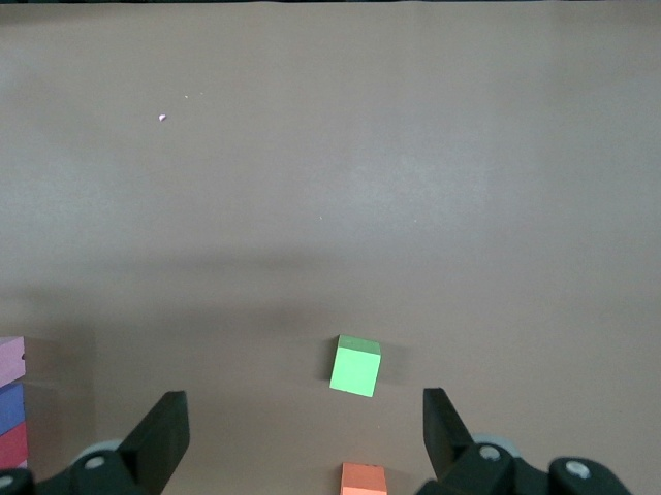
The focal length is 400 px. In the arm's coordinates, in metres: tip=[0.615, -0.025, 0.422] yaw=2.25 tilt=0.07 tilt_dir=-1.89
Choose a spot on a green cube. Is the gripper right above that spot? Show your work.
Green cube: pixel (355, 367)
Going straight down, the gripper lands at: (333, 272)
Offset right in the picture ≈ 0.030 m
Offset up in the picture ≈ -0.124 m
Picture right, in the arm's axes = (cos(yaw), sin(yaw)) = (cos(2.25), sin(2.25)) = (-0.628, 0.778)
Picture up, in the arm's axes = (-sin(yaw), cos(yaw)) = (-0.778, -0.628)
Move = offset right × picture right + offset up × picture up = 0.030 × (-0.628, 0.778) + (-0.124) × (-0.778, -0.628) = (0.078, 0.101) m
Goal = tip + move = (0.615, -0.025) + (0.078, 0.101) = (0.693, 0.076) m
Length of the move = √(0.078² + 0.101²) = 0.128 m
Lined up (within 0.02 m)? 0.128 ≥ 0.02, so no
